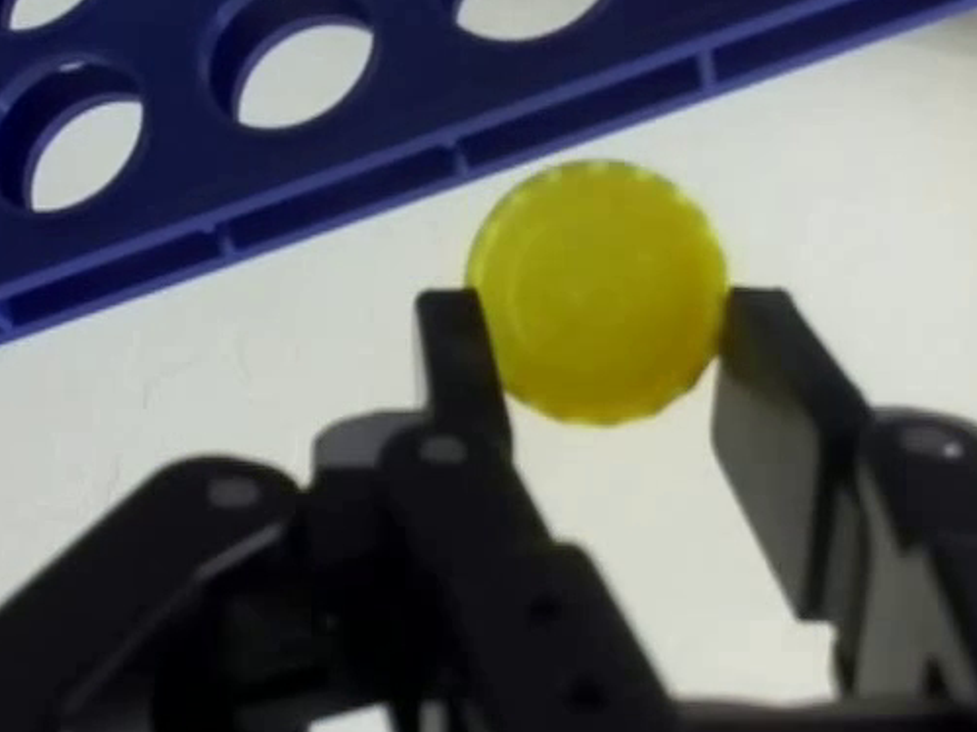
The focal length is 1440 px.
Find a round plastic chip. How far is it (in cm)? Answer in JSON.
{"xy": [600, 263], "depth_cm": 16.6}
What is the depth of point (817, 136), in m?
0.628
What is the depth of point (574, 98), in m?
0.189
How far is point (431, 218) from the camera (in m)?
0.472
